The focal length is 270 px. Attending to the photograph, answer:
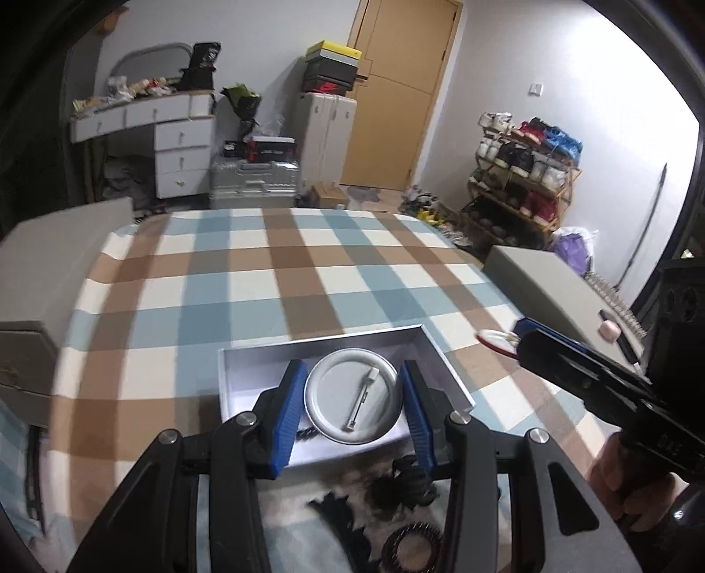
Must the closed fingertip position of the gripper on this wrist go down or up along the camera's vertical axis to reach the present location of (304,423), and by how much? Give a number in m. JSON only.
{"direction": "down", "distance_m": 0.069}

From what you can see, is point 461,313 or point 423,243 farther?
point 423,243

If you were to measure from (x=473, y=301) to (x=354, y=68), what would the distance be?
5.322 ft

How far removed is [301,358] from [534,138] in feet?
5.125

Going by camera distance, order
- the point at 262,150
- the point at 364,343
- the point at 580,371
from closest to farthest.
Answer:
the point at 580,371 → the point at 364,343 → the point at 262,150

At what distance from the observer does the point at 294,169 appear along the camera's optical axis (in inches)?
49.32

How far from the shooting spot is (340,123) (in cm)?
133.8

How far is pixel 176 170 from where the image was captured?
46.08 inches

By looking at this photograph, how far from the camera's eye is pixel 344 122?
1.343m

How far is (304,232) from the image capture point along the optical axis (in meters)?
0.476

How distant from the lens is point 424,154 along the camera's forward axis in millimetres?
2173

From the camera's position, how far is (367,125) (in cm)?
185.8

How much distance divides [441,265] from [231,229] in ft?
1.283

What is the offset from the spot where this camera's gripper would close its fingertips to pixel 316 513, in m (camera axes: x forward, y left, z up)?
(0.026, 0.027, -0.124)

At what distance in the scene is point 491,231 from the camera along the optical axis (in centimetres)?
144.2

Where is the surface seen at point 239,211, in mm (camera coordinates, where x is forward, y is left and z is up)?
(492, 229, 180)

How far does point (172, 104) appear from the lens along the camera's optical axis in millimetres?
890

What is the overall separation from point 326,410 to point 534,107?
81.35 inches

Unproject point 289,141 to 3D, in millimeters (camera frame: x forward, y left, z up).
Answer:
(1164, 319, 798)

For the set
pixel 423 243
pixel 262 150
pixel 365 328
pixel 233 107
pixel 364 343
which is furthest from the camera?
pixel 233 107

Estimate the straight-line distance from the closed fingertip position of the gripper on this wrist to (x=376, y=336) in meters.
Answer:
0.105

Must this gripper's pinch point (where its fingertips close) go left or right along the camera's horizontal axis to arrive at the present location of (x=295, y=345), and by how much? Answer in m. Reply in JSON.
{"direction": "left", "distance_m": 0.044}

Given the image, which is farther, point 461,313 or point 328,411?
point 461,313

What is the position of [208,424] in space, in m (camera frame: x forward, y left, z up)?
(0.190, 0.123, -0.105)

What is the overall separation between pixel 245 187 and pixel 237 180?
0.196 ft

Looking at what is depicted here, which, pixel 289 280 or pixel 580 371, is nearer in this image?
pixel 580 371

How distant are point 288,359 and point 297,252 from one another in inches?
9.56
